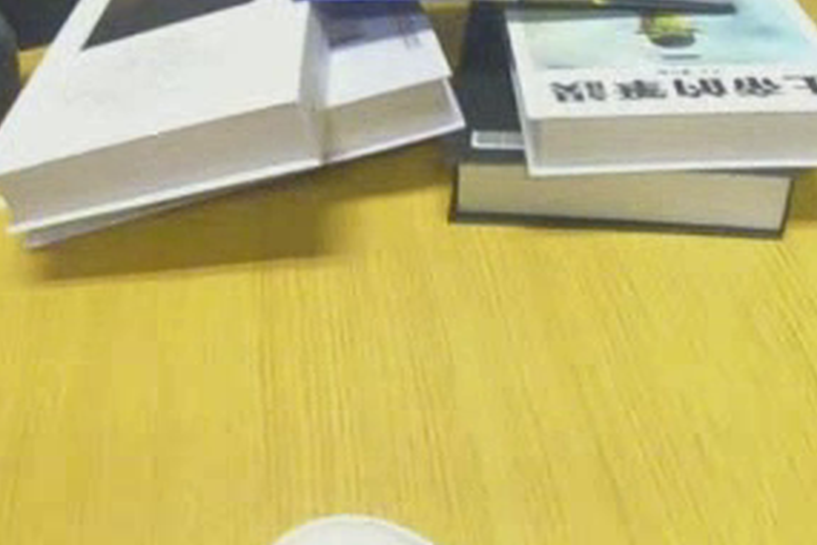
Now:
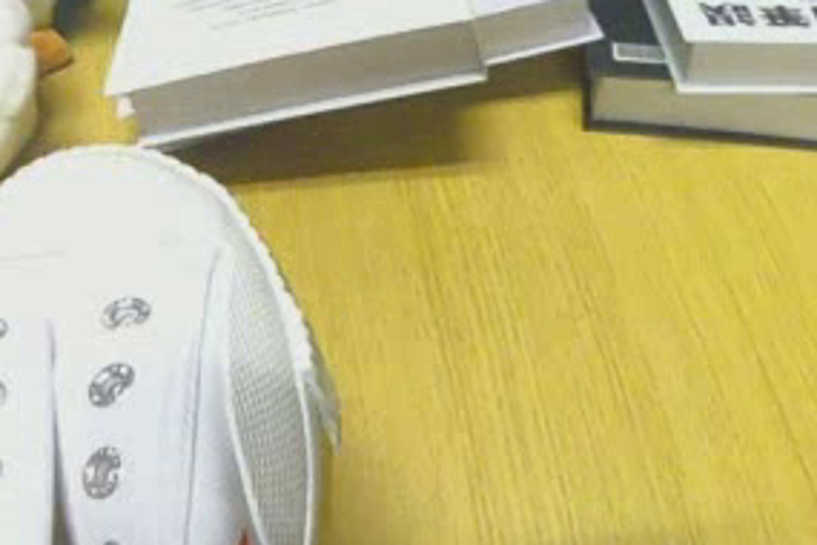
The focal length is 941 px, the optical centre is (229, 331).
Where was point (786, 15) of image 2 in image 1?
[644, 88]
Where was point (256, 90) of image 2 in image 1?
[108, 178]
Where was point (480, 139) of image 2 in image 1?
[340, 232]
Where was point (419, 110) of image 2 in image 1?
[280, 204]
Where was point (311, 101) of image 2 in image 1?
[158, 189]
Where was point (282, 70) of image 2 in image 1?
[132, 158]
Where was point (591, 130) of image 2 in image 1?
[455, 222]
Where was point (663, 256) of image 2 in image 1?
[504, 337]
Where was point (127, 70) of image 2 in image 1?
out of view
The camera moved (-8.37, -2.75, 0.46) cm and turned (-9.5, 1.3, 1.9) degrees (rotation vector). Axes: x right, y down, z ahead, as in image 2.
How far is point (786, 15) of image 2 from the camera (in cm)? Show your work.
Same point in image 1: (644, 88)
Lens distortion: too large to triangulate
Depth ≈ 35.9 cm
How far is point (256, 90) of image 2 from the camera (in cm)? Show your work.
Same point in image 1: (108, 178)
Lens distortion: too large to triangulate
Depth ≈ 40.2 cm
